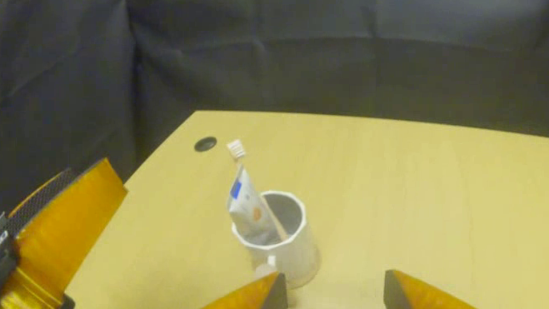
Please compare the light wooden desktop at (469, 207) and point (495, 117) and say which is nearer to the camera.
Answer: the light wooden desktop at (469, 207)
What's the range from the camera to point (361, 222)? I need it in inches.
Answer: 13.0 inches
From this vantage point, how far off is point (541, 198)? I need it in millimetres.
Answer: 254 millimetres
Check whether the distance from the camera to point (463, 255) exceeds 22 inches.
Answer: no
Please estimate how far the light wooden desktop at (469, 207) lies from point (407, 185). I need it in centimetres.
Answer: 10.4 centimetres
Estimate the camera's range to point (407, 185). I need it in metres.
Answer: 0.361 metres
